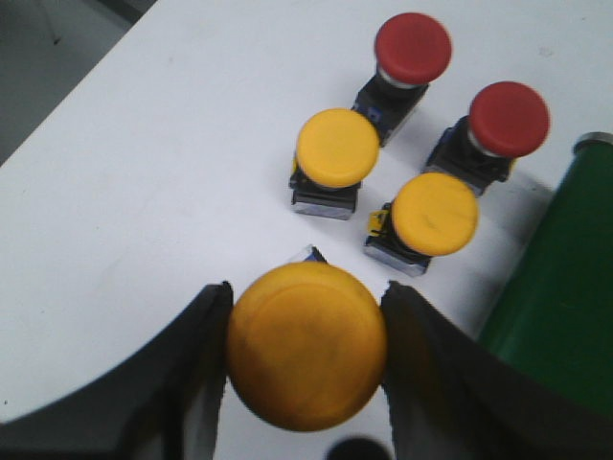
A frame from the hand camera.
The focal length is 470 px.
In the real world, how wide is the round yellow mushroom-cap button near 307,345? Side to side, the width of the round yellow mushroom-cap button near 307,345 is about 0.037 meters.
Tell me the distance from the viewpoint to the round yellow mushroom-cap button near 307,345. From the viewpoint of this photo, the round yellow mushroom-cap button near 307,345 is 0.105 meters away.
